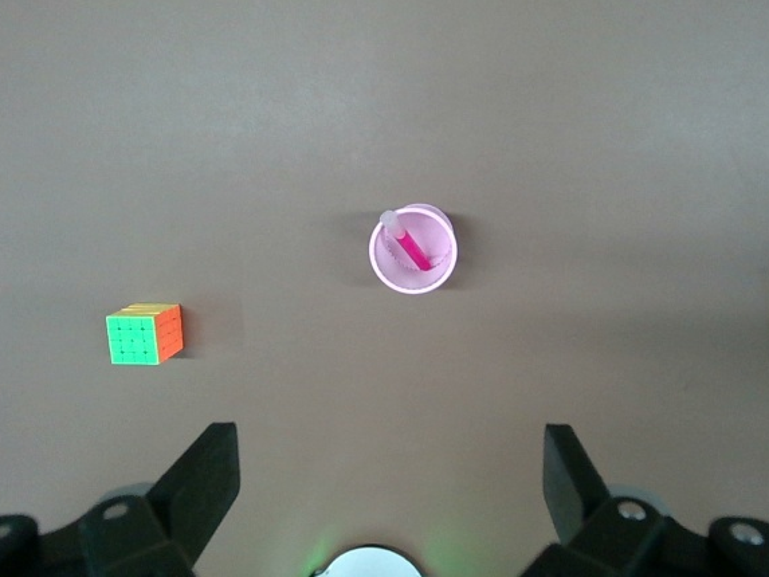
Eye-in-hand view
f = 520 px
In the pointing direction, the distance still to close between the jaws and the pink marker is 368 millimeters.
The sideways and vertical offset from the gripper's axis to the pink marker is 23 millimeters to the left and 69 millimeters up.
